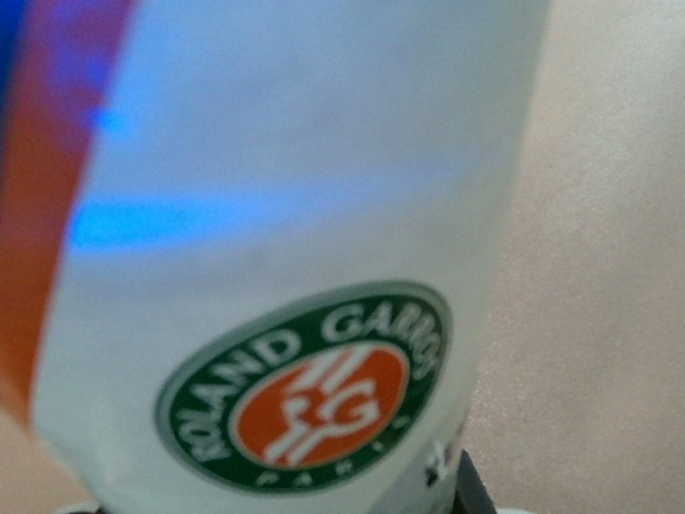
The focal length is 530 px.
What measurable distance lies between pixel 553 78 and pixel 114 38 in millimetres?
322

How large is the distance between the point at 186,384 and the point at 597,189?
0.759 ft

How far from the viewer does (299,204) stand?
0.207 ft

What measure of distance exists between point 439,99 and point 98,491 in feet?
0.257

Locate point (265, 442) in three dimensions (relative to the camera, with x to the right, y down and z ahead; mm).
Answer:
(-11, 26, 71)

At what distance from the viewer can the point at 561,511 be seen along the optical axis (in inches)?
5.78

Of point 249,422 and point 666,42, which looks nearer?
point 249,422

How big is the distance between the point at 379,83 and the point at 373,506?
0.068 meters

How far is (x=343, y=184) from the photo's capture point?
0.065 meters

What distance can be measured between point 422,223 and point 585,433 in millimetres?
127

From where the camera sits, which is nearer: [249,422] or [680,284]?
[249,422]

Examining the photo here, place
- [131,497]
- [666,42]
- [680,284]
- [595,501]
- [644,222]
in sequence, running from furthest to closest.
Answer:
[666,42]
[644,222]
[680,284]
[595,501]
[131,497]

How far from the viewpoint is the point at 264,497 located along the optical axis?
0.077m

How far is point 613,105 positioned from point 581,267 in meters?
0.135

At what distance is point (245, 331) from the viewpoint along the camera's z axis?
0.216 ft

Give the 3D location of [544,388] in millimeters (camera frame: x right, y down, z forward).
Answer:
(68, 45, 176)

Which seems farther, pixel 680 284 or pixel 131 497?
pixel 680 284

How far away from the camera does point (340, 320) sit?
6.9 cm

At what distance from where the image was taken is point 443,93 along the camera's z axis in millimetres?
67

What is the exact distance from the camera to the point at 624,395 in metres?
0.172

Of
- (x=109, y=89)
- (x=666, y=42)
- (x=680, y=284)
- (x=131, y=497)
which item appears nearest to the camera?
(x=109, y=89)

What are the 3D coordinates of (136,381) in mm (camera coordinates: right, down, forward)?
(-26, 16, 67)

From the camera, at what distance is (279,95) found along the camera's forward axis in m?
0.057
